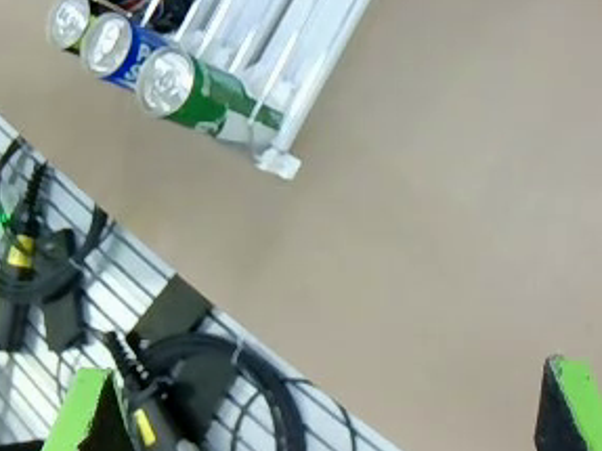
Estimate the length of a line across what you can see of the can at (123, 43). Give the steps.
Real size ≈ 4.6 cm
Endpoints: (105, 78), (134, 24)
Apparent size = √((134 - 105)² + (78 - 24)²) = 61 px
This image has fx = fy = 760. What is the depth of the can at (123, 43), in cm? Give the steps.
Depth = focal length × real size / apparent size = 760 × 4.6 / 61 = 57.3 cm
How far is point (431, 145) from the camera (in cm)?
58.9
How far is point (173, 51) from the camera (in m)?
0.534
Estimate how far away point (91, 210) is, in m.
0.910
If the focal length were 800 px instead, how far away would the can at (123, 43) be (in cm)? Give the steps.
Depth = focal length × real size / apparent size = 800 × 4.6 / 61 = 60.3 cm
